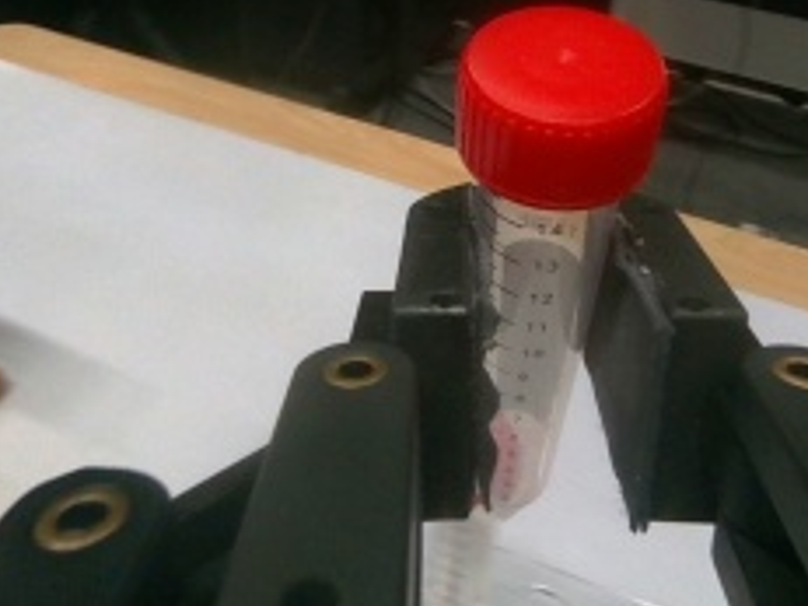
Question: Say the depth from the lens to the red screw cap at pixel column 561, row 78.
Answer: 62 millimeters

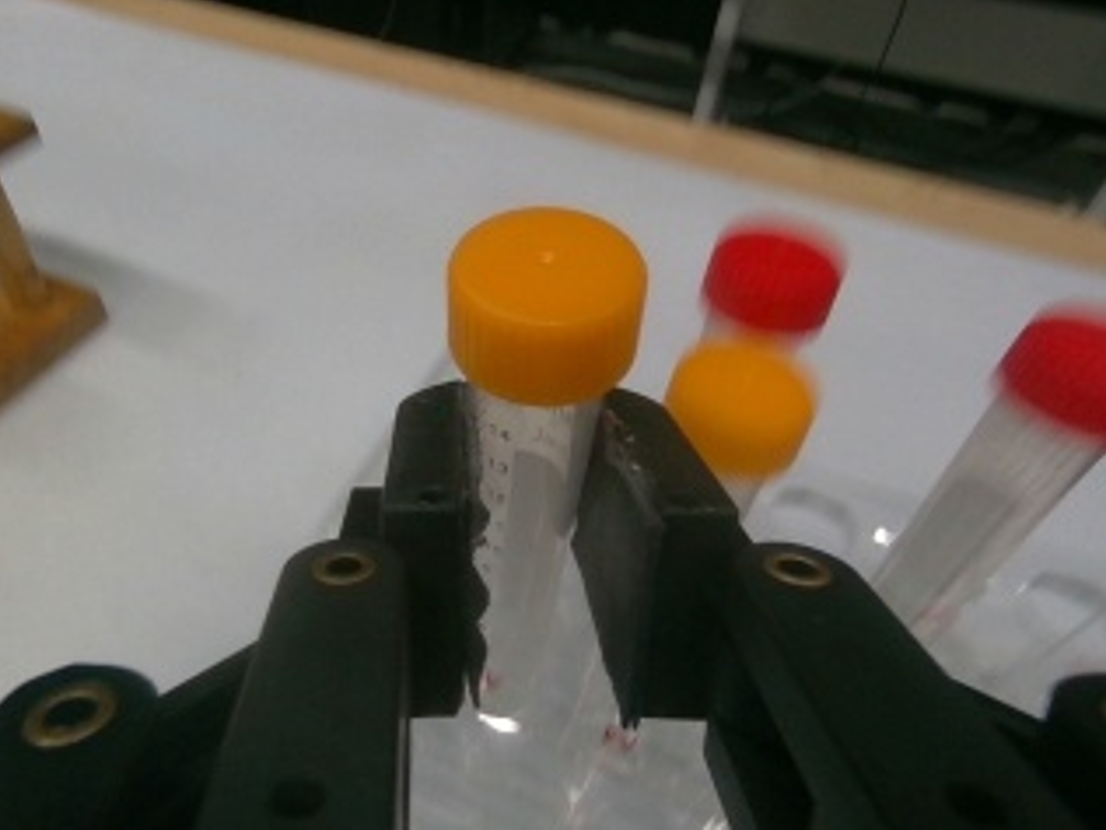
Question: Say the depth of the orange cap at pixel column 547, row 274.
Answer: 63 millimeters

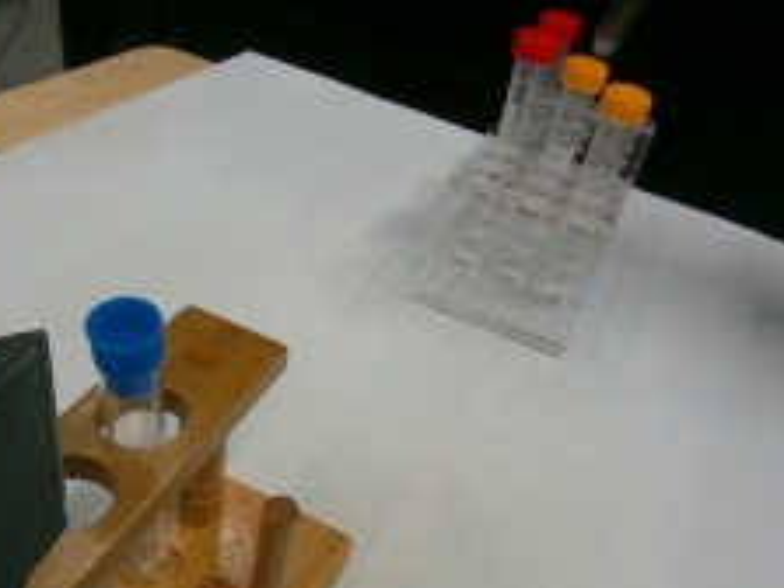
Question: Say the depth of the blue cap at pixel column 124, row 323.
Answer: 166 millimeters

